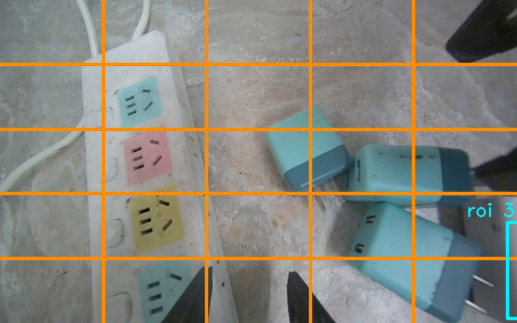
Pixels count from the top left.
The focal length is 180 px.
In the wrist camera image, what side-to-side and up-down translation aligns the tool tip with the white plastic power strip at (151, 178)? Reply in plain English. I'd say 6.4 centimetres to the left and 3.1 centimetres up.
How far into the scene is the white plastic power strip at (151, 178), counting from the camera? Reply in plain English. The depth is 11.5 centimetres.
